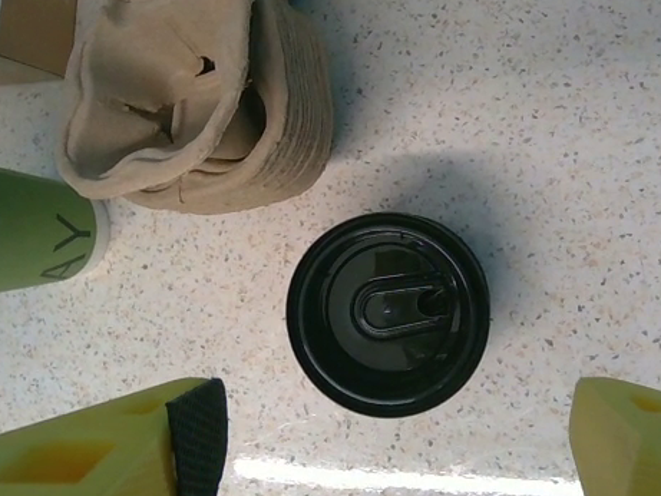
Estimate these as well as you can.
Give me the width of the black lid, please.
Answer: 91 millimeters
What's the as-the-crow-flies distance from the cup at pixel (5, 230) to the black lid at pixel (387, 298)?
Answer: 208 millimeters
